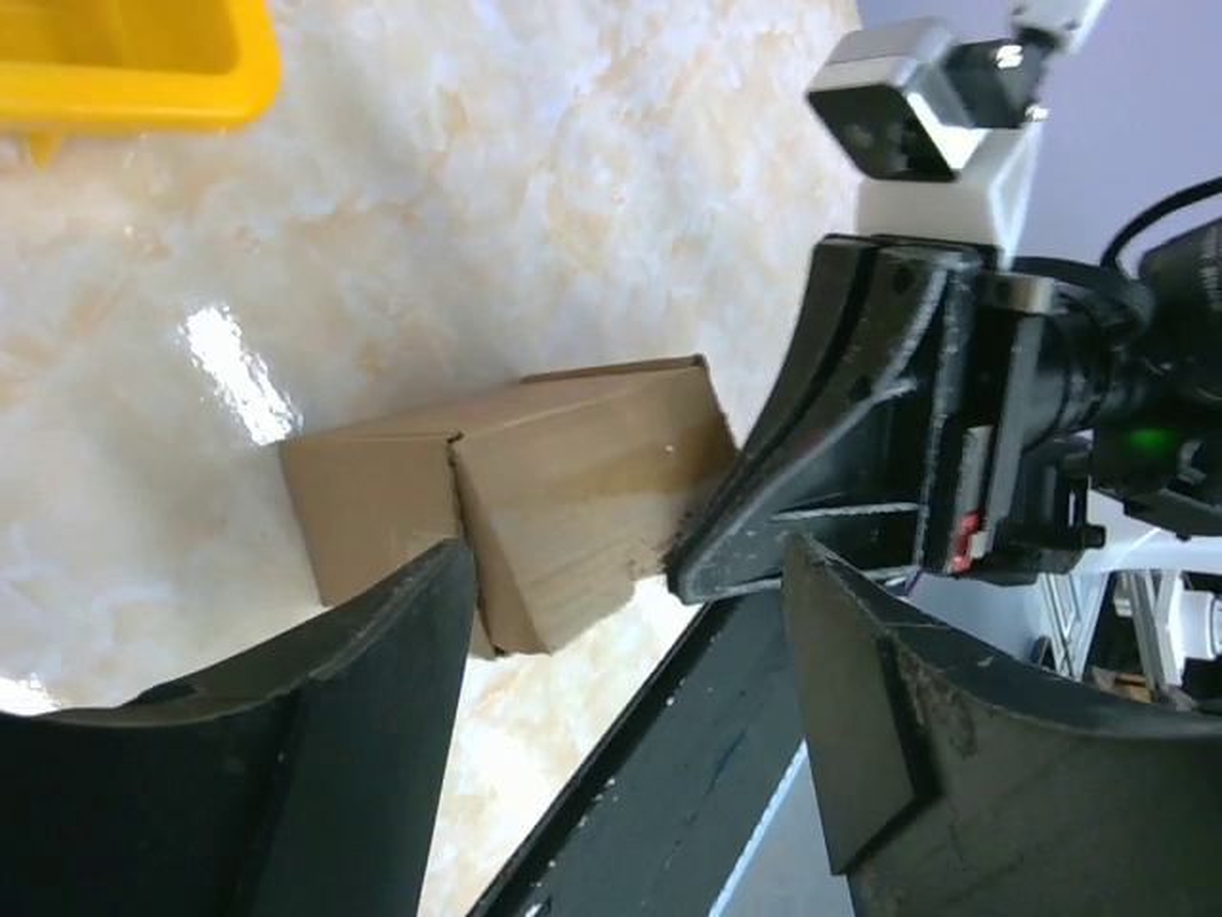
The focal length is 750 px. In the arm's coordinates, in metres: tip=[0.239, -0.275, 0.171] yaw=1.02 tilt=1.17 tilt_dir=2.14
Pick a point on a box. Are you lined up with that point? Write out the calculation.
Box: pixel (566, 476)
Going straight down, the gripper lands at: (349, 549)
Gap right in the image ≈ 0.027 m
Gap up in the image ≈ 0.020 m
Image right, in the arm's axes = (cos(yaw), sin(yaw)) = (cos(1.02), sin(1.02)) = (0.523, 0.852)
Image up, in the arm's axes = (-sin(yaw), cos(yaw)) = (-0.852, 0.523)
Move = gap right × image right + gap up × image up = 0.027 × (0.523, 0.852) + 0.020 × (-0.852, 0.523) = (-0.003, 0.033) m
New position = tip + move = (0.239, -0.275) + (-0.003, 0.033) = (0.236, -0.242) m
Length of the move = √((-0.003)² + 0.033²) = 0.033 m
Lined up (within 0.02 m)? 0.033 ≥ 0.02, so no
